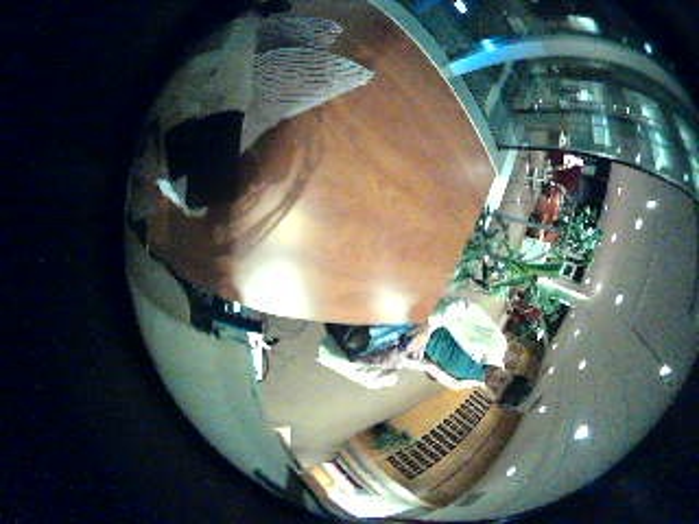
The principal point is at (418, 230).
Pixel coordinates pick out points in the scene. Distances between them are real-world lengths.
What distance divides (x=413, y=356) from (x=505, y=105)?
1864 millimetres

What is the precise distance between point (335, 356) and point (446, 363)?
61.0cm

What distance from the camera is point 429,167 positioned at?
0.355 metres

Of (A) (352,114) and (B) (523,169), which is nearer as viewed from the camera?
(A) (352,114)

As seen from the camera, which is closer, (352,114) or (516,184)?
(352,114)

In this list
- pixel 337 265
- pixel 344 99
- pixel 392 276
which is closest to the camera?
pixel 344 99

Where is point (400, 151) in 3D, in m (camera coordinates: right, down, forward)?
(-0.036, -0.154, 0.299)

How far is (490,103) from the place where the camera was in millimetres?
899

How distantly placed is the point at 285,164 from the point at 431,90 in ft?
1.087

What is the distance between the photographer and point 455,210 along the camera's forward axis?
45.9cm

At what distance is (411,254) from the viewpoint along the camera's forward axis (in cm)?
39.4

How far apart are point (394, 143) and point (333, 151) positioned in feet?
0.380

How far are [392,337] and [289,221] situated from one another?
622 millimetres

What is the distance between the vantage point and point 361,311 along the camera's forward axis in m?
0.337

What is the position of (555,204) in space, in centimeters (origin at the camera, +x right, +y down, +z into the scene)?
(353.4, -68.6, 343.7)

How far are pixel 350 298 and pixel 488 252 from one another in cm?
70.5

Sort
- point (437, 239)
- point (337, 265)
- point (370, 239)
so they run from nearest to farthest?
point (337, 265)
point (370, 239)
point (437, 239)

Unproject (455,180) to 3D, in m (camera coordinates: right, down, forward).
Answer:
(0.097, -0.136, 0.425)

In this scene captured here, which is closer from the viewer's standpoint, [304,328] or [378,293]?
[378,293]

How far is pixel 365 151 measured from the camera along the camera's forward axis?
0.256 m

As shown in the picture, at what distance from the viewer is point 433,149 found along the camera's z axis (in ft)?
1.145

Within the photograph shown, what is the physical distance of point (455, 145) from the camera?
0.391 meters

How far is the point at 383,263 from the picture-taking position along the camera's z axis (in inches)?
13.56
